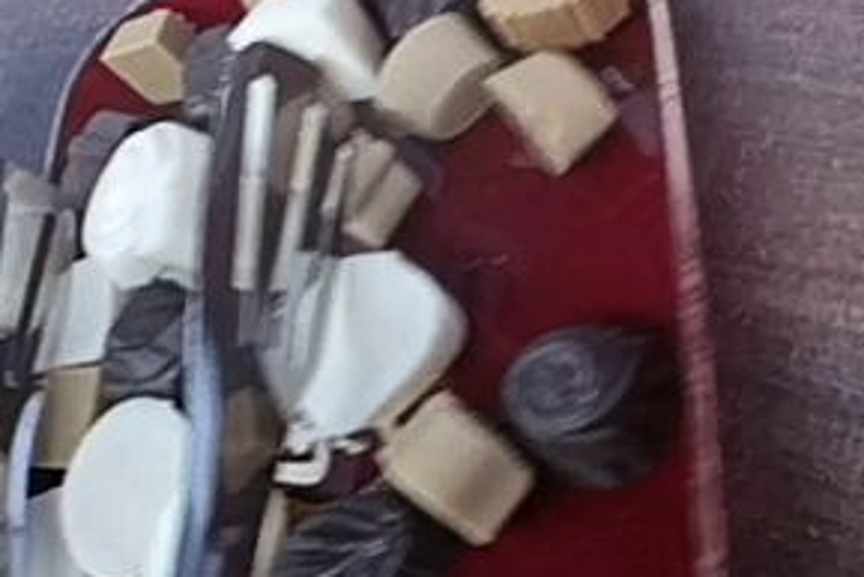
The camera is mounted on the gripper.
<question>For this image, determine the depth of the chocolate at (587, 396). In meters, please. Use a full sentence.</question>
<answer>Relative to the camera, the chocolate at (587, 396) sits at a depth of 0.157 m.</answer>
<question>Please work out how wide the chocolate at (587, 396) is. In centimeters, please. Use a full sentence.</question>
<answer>The breadth of the chocolate at (587, 396) is about 2.8 cm.</answer>
